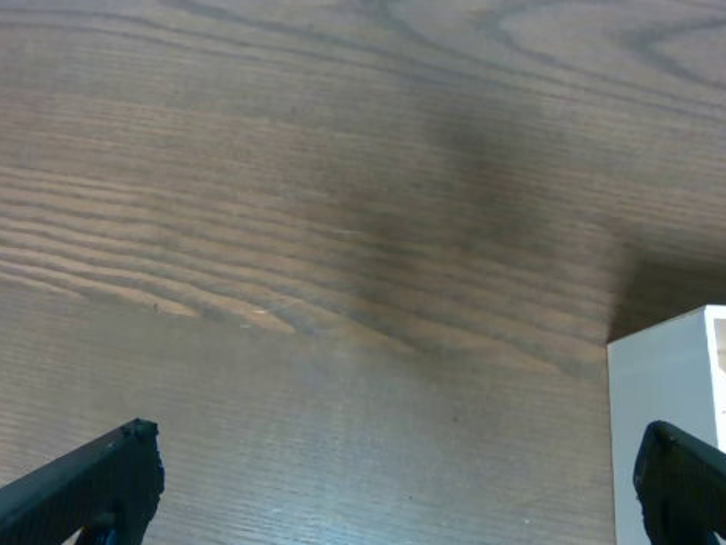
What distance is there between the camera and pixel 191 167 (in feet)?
1.134

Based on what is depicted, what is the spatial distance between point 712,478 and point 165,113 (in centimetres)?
37.5

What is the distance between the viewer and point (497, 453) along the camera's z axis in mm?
279

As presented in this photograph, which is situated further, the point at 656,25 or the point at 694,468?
the point at 656,25

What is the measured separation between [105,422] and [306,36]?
0.963 ft

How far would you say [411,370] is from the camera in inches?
11.64

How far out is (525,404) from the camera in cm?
28.6

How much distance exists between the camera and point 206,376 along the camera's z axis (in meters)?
0.303

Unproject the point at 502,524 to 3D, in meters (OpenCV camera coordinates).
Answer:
(0.076, 0.138, 0.268)

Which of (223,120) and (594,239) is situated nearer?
(594,239)

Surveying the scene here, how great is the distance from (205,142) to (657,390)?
31.3 cm

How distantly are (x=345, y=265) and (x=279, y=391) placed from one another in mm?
86

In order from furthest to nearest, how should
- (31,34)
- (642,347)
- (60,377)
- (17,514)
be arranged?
1. (31,34)
2. (60,377)
3. (642,347)
4. (17,514)

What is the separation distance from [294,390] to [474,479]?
115 millimetres

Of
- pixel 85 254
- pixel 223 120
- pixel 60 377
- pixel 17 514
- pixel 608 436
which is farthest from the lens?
pixel 223 120

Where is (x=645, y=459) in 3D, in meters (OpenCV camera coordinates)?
(0.051, 0.034, 0.086)

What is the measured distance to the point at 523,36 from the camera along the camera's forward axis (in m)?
0.360

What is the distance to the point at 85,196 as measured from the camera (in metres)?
0.344

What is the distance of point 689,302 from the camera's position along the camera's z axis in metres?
0.296

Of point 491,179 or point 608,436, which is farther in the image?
point 491,179

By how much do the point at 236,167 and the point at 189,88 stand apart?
0.075 meters

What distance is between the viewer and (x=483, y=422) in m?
0.284

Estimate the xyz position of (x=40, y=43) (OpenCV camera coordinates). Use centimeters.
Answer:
(-24.1, -17.1, 38.5)
